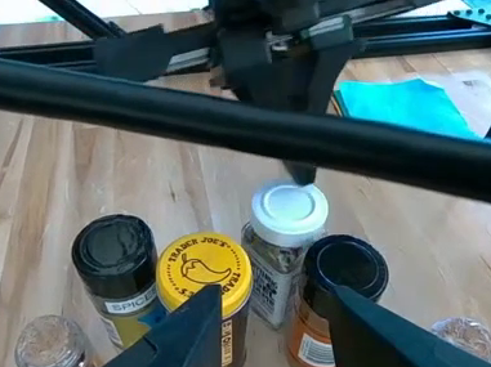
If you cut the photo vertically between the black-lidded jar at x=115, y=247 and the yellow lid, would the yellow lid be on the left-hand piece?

no

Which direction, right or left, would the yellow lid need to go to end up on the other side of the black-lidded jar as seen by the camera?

left

